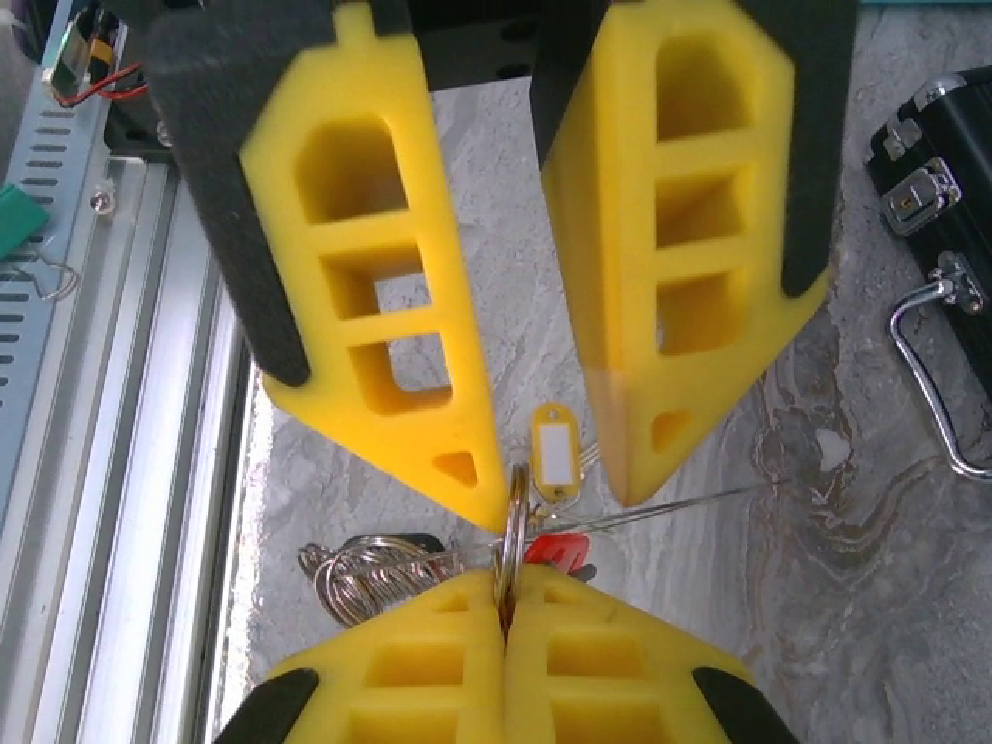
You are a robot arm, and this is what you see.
Are my jaws positioned on the right of the metal handle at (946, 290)?
A) Yes B) No
B
Name the horizontal direction in the image that the metal latch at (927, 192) should be moved to align with the gripper.
A) right B) left
B
To avoid the black case at (932, 154), does the gripper go right or left?
A) right B) left
B
Measured from the black case at (932, 154), is the metal handle up or down in the camera frame?
A) up B) down
B
